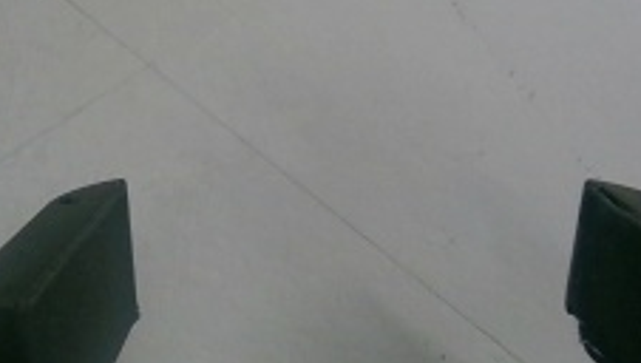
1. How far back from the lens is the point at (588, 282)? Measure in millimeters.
94 mm.
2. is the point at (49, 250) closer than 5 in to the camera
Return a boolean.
True
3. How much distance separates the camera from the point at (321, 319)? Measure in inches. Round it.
5 in.
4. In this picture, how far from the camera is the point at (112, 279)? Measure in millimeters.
88 mm.
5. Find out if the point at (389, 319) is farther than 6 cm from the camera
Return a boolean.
True
